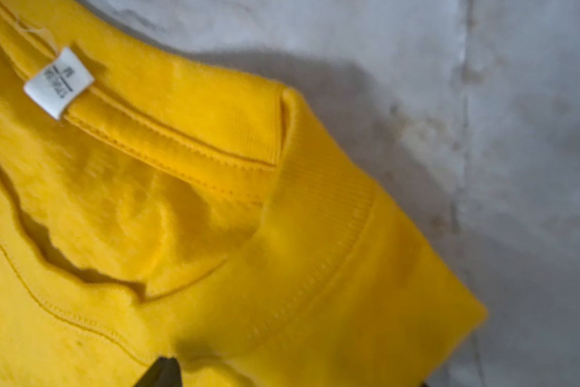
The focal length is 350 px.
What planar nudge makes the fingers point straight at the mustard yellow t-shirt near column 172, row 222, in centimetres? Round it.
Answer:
3 cm left, then 4 cm up.
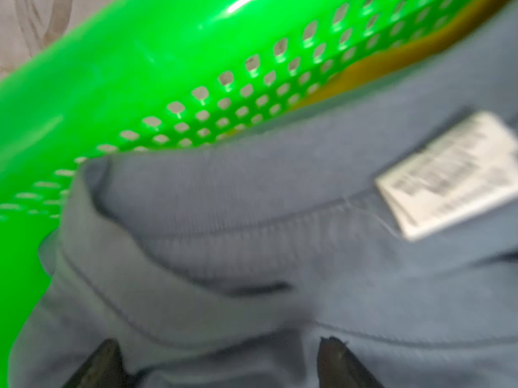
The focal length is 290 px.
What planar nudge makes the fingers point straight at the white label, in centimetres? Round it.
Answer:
6 cm right, then 6 cm up.
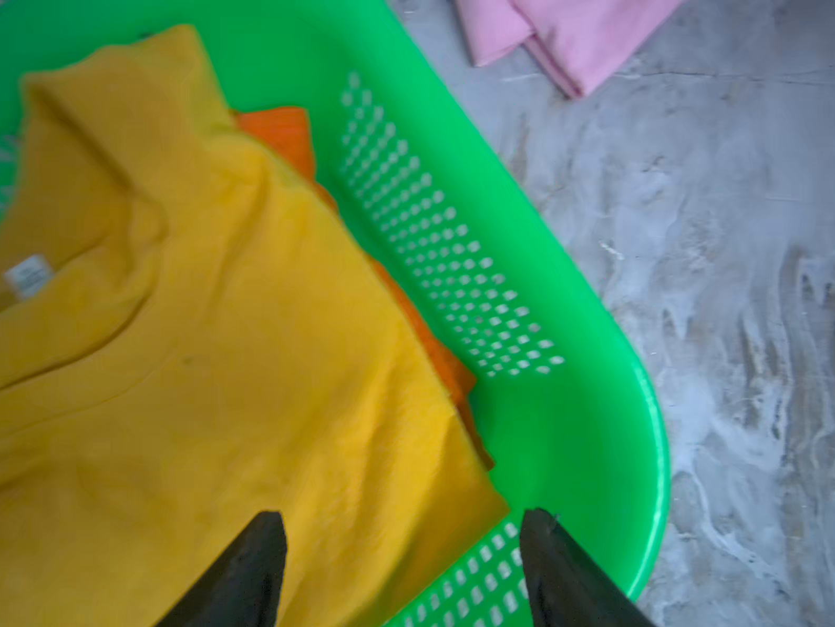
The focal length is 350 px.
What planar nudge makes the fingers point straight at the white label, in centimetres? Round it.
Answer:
14 cm left, then 4 cm up.
